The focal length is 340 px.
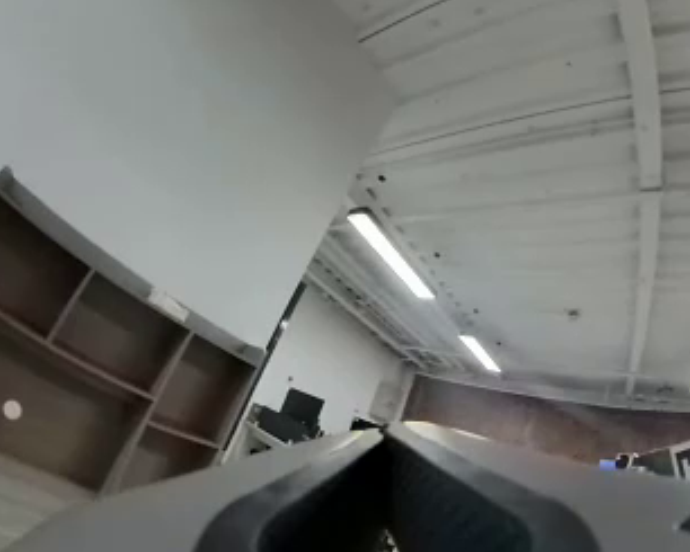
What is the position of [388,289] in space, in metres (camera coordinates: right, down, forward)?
(0.530, 0.165, 4.059)

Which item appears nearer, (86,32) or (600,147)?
(86,32)

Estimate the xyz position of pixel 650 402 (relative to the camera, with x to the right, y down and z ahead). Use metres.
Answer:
(4.314, 1.863, 3.673)

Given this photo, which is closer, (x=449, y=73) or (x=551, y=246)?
(x=449, y=73)

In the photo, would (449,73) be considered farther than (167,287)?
Yes

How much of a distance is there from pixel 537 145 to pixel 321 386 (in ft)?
13.069

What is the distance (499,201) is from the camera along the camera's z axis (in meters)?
2.205

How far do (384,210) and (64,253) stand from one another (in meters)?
2.391

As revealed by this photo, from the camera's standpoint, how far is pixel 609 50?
1.078 metres

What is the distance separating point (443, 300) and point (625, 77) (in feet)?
9.187

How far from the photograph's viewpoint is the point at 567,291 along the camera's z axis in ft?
8.936

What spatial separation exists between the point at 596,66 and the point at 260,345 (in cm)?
190.1

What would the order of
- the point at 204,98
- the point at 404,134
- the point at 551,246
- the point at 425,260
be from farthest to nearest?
the point at 425,260, the point at 551,246, the point at 404,134, the point at 204,98

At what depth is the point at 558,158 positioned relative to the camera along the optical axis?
170.7cm

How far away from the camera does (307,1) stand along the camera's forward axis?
1304mm

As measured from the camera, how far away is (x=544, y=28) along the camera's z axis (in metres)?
1.146

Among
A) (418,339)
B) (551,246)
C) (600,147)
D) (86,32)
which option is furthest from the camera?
(418,339)

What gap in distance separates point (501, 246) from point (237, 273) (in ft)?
7.238

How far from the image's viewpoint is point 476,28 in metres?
1.291

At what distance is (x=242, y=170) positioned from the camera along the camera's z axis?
1150 mm

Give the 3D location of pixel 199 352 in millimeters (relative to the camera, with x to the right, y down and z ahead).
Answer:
(-460, 244, 1025)

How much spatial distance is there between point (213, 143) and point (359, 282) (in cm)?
321.5

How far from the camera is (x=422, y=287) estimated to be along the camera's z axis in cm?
278.0
